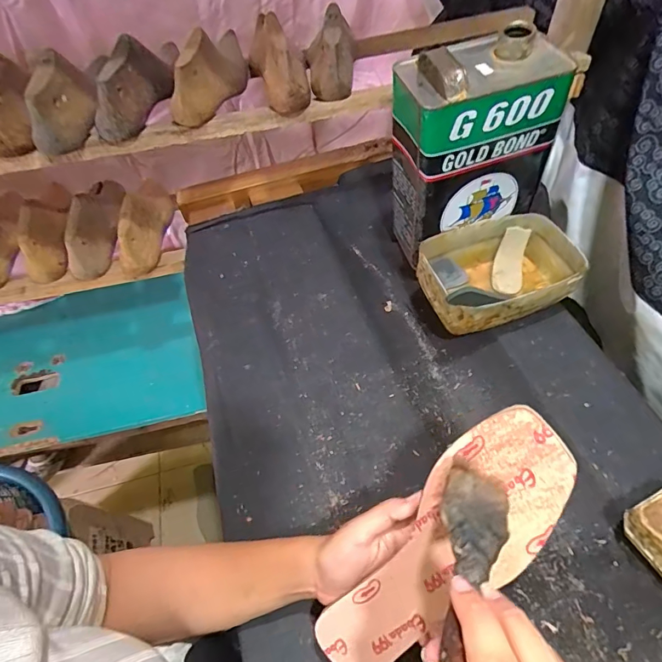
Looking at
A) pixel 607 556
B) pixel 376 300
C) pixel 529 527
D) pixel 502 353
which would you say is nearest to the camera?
pixel 529 527

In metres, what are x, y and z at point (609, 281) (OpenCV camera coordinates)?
(0.500, -0.089, 0.780)

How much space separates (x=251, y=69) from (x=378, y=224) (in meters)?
0.308

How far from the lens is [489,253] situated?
59.3cm

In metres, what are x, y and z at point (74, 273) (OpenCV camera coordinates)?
(-0.395, -0.088, 0.669)

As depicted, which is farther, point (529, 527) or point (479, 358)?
point (479, 358)

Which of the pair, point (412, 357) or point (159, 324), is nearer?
point (412, 357)

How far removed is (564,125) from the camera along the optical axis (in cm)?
73.5

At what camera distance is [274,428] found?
0.486m

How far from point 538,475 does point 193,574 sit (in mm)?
286

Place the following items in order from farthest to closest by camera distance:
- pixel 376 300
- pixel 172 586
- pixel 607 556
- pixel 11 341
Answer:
pixel 11 341
pixel 376 300
pixel 607 556
pixel 172 586

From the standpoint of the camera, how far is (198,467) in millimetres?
1321

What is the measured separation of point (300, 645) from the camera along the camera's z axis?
14.56 inches

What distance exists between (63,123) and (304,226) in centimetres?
33.6

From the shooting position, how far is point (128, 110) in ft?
1.737

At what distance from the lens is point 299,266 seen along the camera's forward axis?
64.2cm

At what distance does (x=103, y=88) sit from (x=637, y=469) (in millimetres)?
704

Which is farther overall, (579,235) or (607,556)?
(579,235)

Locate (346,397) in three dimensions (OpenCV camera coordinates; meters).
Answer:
(0.018, 0.077, 0.504)

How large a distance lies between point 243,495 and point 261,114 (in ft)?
1.480

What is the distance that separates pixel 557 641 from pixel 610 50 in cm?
72.8

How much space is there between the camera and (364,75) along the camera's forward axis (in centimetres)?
95.9

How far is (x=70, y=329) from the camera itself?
37.22 inches
